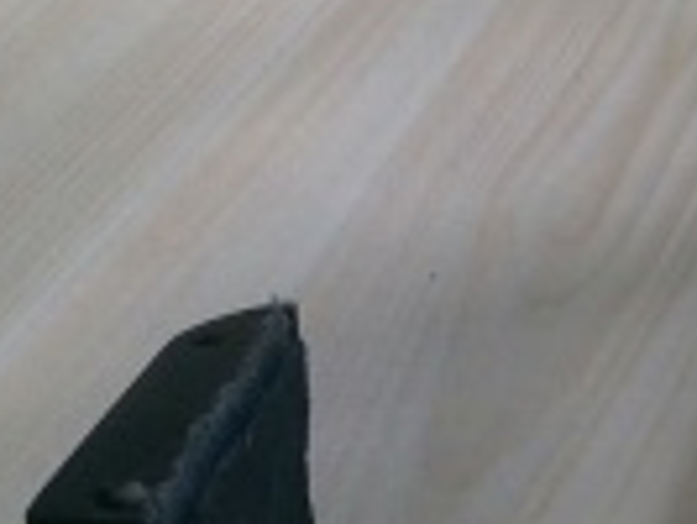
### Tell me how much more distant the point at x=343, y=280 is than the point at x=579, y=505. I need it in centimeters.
approx. 3.1 cm

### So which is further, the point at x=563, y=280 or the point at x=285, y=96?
the point at x=285, y=96

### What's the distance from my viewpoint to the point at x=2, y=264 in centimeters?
approx. 19.3 cm

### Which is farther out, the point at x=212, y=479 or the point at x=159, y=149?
the point at x=159, y=149

